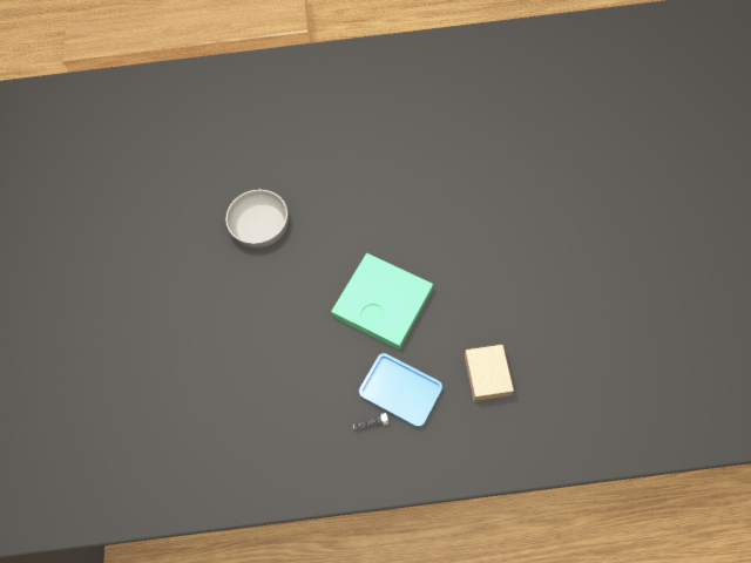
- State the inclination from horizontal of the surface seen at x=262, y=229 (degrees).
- About 0 deg
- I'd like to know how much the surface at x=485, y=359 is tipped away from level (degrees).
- About 0 deg
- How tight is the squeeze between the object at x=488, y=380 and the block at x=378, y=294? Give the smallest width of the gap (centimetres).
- About 9.8 cm
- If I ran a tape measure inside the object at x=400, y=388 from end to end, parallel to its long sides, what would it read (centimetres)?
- About 10.6 cm
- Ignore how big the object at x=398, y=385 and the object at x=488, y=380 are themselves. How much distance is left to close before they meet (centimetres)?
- About 4.6 cm
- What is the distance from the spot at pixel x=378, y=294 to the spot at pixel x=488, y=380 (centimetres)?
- About 22.8 cm
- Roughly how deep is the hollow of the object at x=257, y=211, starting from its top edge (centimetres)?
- About 3.5 cm
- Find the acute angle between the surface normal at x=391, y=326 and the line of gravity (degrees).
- About 0 deg
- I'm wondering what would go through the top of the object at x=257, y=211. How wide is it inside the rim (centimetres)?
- About 10.4 cm
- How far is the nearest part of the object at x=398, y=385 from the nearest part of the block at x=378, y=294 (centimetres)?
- About 2.0 cm
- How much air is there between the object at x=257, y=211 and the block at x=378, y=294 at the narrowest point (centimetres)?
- About 14.9 cm
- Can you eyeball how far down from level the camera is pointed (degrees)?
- About 65 deg
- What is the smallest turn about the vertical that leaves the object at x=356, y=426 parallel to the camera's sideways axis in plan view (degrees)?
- About 15 deg
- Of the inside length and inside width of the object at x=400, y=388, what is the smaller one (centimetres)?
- About 7.2 cm
